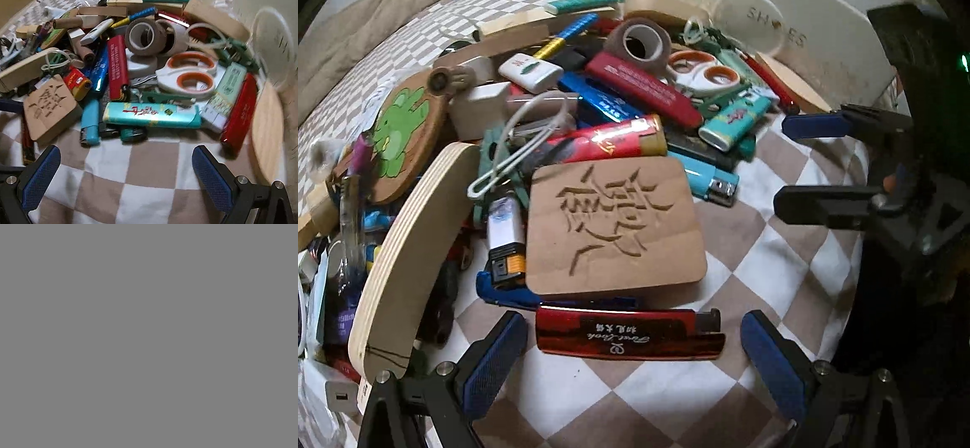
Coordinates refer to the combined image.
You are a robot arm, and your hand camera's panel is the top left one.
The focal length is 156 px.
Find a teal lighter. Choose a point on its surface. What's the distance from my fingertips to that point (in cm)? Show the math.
Where the fingertips would meet: pixel (128, 144), depth ~ 12.9 cm
Teal lighter: pixel (151, 118), depth ~ 12.2 cm
Ahead = object depth - fingertip depth = 12.2 - 12.9 = -0.7 cm
Right of the fingertips ~ 1.8 cm
Down from the fingertips ~ -2.3 cm
Distance = sqrt(ahead**2 + right**2 + down**2) = sqrt((-0.7)**2 + 1.8**2 + (-2.3)**2) = 3.0 cm
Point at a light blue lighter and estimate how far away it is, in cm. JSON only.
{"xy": [89, 122], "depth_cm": 14.5}
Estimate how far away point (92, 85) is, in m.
0.165
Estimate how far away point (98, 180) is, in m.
0.117
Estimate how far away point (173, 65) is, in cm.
16.3
